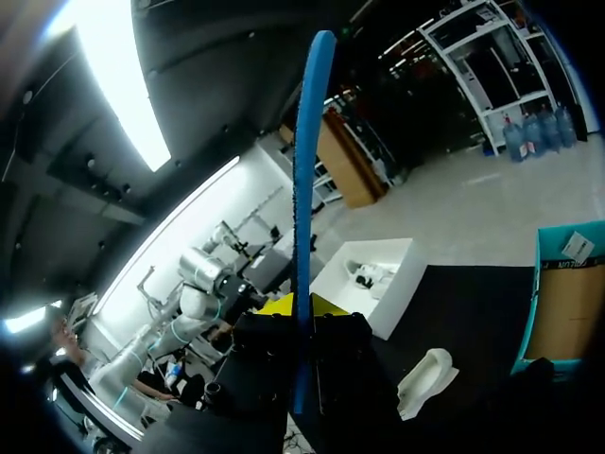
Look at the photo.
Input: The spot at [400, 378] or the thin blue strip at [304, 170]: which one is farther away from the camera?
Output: the spot at [400, 378]
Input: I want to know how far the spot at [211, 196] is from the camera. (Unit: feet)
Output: 14.3 feet
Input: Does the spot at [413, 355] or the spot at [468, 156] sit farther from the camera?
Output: the spot at [468, 156]
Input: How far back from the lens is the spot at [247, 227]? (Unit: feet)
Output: 14.0 feet
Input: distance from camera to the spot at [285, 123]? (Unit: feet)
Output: 14.6 feet
